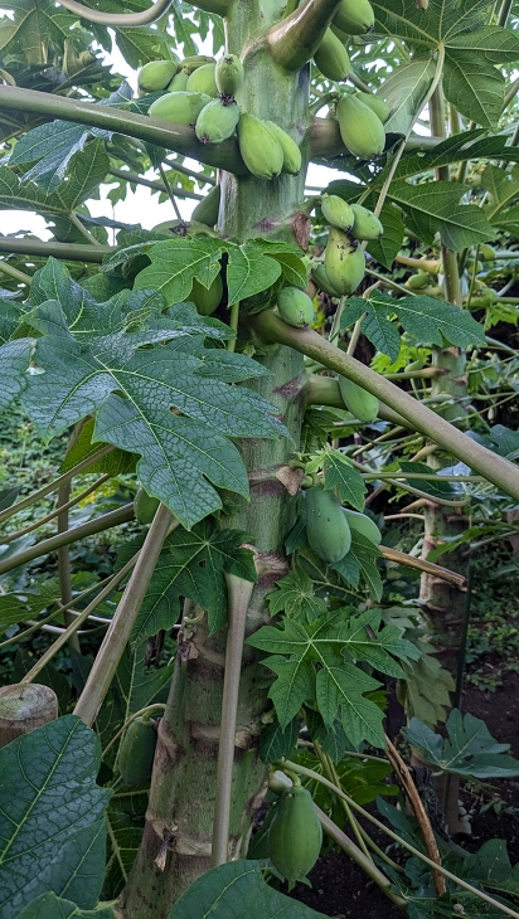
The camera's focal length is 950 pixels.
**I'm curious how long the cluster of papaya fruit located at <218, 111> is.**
About 0.26 m.

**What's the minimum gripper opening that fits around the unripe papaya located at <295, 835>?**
About 0.08 m.

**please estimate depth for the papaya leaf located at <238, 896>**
About 0.96 m.

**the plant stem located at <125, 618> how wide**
About 0.03 m.

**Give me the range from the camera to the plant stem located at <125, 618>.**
About 1.23 m.

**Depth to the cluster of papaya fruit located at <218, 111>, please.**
About 1.31 m.

